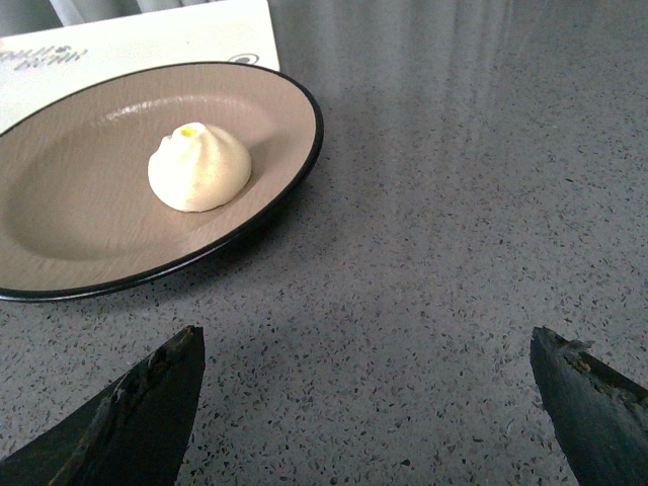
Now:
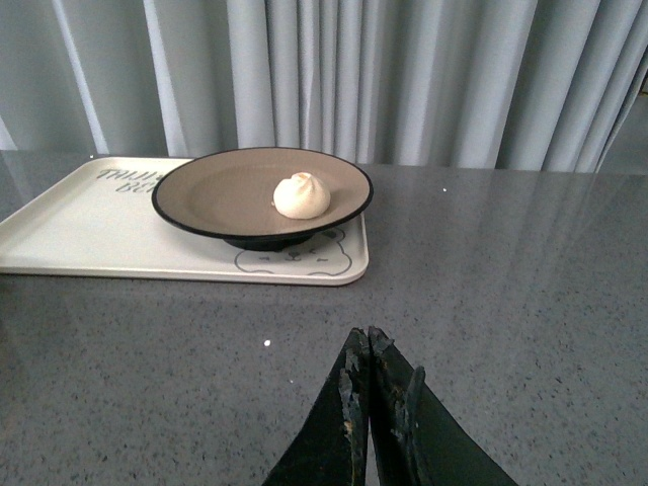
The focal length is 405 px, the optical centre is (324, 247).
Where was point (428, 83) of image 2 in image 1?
out of view
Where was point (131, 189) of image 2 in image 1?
[30, 65]
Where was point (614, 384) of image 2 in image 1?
[508, 117]
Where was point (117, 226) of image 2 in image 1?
[25, 98]
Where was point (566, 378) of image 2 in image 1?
[466, 122]
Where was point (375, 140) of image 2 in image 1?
out of view
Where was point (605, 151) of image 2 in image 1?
out of view
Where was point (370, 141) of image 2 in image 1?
out of view
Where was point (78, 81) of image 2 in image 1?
out of view
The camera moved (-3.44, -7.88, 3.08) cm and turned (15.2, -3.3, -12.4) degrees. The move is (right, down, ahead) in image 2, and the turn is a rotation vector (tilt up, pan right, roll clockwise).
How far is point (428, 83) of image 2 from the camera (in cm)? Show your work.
Match in image 1: out of view, so can't triangulate
Depth ≈ 56.8 cm
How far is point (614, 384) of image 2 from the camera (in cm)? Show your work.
Match in image 1: (508, 117)
Lens distortion: small
With the camera's turn undone = (508, 117) rotated by (-15.2, 3.3, 12.4) degrees = (542, 270)
Shift in y = 270 - 384 = -114 px
Pixels from centre = 270 - 247 = 23 px
Depth = (focal length * move down - pixels from centre * move ahead) / shift = (405 * (-7.88) - 23 * 3.08) / (-114) = (-3191.4 - 70.84) / (-114) = -3262.24 / (-114) = 28.6 cm
